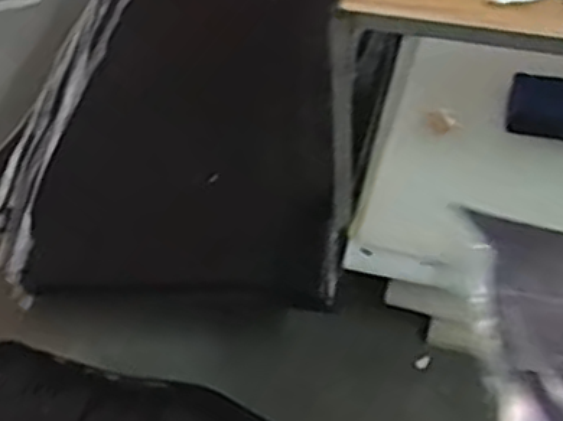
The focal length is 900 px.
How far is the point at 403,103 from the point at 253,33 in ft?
1.035

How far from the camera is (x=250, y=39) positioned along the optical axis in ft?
5.576

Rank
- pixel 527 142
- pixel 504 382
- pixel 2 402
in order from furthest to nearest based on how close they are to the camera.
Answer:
1. pixel 527 142
2. pixel 2 402
3. pixel 504 382

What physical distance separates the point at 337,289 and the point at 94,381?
42.5 centimetres

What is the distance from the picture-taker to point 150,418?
55.48 inches

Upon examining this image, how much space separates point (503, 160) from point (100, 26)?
0.887 m

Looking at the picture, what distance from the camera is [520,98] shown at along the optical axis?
1656 mm

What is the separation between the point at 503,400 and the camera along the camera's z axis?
17.72 inches

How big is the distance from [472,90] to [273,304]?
54.0cm

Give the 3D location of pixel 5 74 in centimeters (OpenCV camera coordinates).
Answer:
(-72.1, -35.6, 231.7)

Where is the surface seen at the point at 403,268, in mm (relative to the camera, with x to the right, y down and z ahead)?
(202, 96, 1510)

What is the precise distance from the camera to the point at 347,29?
4.214ft

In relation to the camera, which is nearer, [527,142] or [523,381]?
[523,381]

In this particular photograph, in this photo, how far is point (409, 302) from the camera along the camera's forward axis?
1.564 metres

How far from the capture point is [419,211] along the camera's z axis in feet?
5.763

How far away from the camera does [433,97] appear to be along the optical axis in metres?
1.662

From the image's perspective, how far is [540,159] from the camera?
1698 millimetres

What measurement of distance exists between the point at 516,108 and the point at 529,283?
1221 mm

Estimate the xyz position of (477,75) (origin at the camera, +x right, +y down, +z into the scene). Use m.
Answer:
(0.358, -0.248, 1.638)

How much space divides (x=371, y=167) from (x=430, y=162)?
0.373ft

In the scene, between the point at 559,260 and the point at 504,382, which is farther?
the point at 559,260

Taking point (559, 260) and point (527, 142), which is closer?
point (559, 260)

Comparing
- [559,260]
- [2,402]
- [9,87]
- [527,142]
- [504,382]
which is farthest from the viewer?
[9,87]
